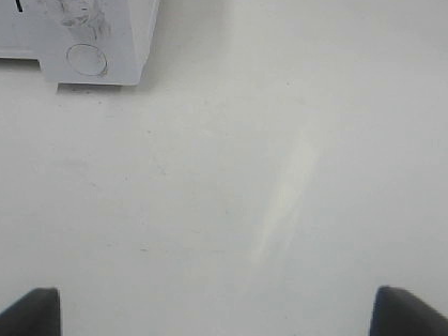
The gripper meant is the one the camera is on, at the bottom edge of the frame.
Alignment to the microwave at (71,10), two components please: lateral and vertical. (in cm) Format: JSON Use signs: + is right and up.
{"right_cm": -11.2, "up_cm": 5.0}

